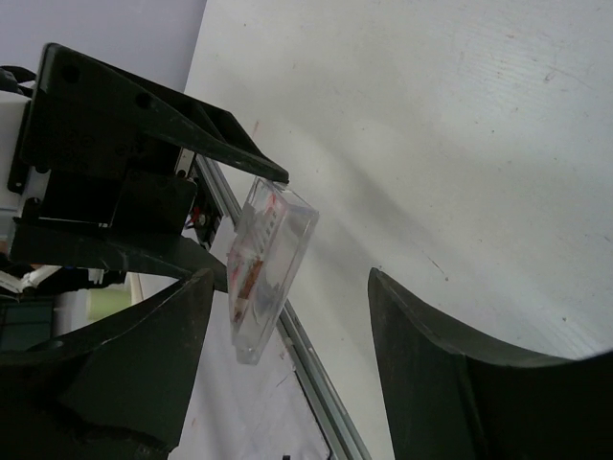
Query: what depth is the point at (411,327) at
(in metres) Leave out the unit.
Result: 0.089
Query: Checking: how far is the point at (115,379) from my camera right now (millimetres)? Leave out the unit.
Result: 74
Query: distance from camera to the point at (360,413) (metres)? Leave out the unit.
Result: 0.311
